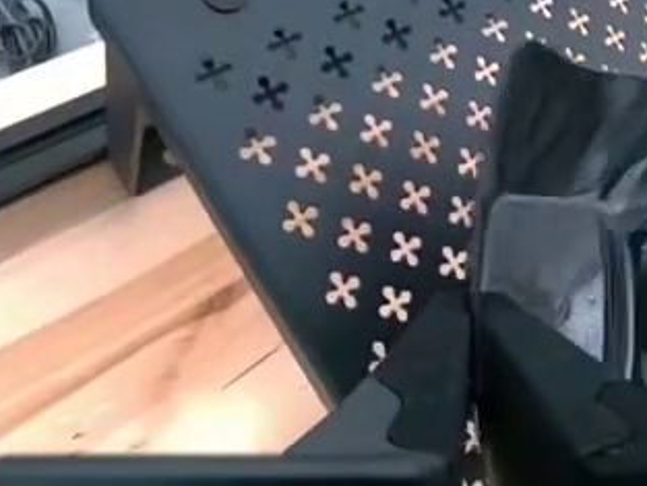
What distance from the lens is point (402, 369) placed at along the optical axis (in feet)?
0.253

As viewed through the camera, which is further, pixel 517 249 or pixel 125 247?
pixel 125 247

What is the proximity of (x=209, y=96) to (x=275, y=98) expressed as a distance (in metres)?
0.013

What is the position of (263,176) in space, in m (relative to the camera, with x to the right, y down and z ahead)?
(-0.011, -0.013, 0.130)

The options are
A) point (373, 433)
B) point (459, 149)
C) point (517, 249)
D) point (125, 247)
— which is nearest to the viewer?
point (373, 433)

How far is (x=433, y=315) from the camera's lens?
93mm

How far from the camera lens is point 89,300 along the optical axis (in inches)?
9.79

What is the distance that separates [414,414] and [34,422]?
0.206 metres

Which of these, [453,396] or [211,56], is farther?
[211,56]

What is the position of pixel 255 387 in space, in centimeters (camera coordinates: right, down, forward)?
(-2.4, 5.4, 25.9)

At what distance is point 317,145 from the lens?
0.134 meters

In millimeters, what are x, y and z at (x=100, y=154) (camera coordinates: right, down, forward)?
(-78, -32, 248)

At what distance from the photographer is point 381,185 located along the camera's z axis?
0.448ft

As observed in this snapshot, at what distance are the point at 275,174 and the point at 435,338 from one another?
0.186 ft

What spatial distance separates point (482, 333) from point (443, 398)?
2.6 centimetres

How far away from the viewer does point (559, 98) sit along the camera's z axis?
12.7 centimetres

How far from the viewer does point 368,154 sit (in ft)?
0.449

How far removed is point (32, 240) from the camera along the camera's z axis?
0.246m

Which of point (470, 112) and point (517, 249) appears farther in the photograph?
point (470, 112)

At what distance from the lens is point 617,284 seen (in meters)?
0.123

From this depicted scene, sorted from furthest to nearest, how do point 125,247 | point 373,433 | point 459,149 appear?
1. point 125,247
2. point 459,149
3. point 373,433

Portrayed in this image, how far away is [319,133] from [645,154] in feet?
0.220

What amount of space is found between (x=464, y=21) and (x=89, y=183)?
159 millimetres
